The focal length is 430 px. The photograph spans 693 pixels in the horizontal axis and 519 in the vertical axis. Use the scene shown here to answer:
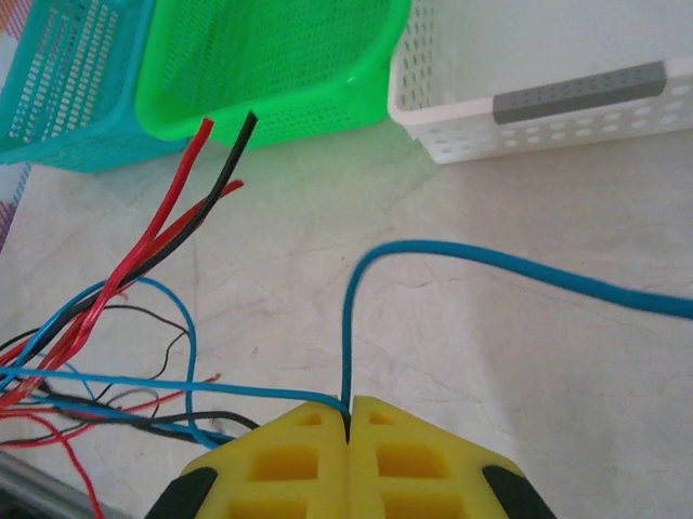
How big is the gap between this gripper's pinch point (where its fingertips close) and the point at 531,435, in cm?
21.4

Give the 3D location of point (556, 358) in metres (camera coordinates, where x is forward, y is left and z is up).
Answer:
(0.264, -0.134, -0.061)

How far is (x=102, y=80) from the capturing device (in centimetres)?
61.1

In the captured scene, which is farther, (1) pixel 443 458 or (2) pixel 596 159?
(2) pixel 596 159

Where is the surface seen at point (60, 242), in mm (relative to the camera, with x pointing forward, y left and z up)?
(565, 377, 25)

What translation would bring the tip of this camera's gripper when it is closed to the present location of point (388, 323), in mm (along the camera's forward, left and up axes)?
(228, -34, -12)

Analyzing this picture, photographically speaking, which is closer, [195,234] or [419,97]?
[419,97]

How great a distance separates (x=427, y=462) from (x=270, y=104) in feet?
0.920

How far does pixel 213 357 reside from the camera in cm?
38.9

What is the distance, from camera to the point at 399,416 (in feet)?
0.262

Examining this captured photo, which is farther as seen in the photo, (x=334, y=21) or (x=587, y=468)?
(x=334, y=21)

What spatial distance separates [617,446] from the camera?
0.780 ft

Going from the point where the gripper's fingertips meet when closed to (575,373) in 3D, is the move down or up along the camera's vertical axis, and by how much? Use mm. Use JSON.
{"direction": "down", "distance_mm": 33}

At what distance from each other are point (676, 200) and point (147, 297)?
1.515 feet

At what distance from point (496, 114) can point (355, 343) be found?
188 millimetres

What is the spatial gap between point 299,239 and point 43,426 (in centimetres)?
37.4

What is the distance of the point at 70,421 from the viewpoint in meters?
0.456

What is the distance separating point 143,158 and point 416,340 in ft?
1.314

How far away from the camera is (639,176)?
270 mm

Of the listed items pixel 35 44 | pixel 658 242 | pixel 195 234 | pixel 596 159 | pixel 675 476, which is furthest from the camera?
pixel 35 44

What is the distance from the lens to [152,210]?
493 mm

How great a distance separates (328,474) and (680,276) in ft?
0.893

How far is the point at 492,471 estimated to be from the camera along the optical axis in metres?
0.061

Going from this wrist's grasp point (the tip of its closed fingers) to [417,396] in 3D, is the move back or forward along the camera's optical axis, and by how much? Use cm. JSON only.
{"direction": "forward", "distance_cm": 20.3}

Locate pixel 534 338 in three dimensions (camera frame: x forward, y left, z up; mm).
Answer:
(272, -124, -50)

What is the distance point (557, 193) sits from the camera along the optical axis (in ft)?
0.953

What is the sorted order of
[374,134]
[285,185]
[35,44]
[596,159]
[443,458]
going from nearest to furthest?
[443,458] → [596,159] → [374,134] → [285,185] → [35,44]
